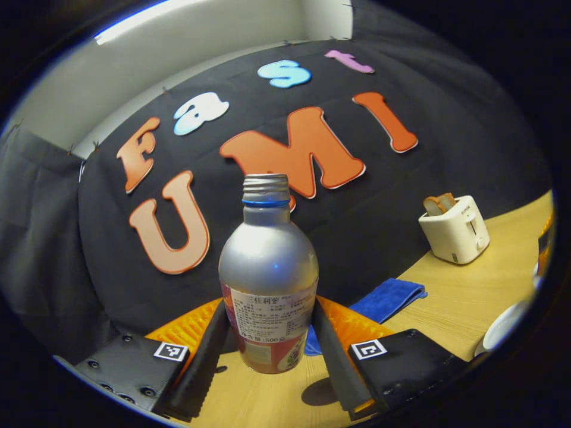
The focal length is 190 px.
How far is pixel (250, 112) from me, looking through this camera? Use centimeters. Number only.

56.7

Which sits further from the lens, pixel (226, 305) or pixel (323, 123)?

pixel (323, 123)

Can you estimate how far pixel (392, 105) is from pixel (250, 112)? Use centimeters. Number only.

54.2

